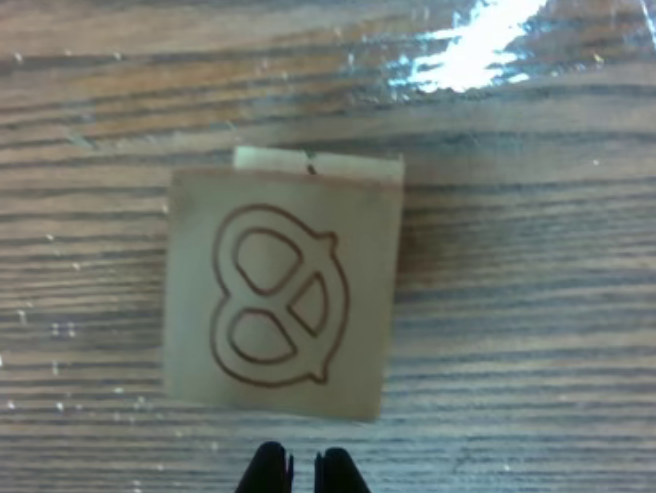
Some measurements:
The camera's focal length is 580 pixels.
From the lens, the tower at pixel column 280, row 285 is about 7 centimetres away.
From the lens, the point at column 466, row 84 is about 13 centimetres away.
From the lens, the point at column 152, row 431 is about 14 centimetres away.
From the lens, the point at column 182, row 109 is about 13 centimetres away.
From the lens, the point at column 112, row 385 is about 14 centimetres away.
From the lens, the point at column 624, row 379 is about 13 centimetres away.
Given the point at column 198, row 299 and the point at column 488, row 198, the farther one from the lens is the point at column 488, row 198.
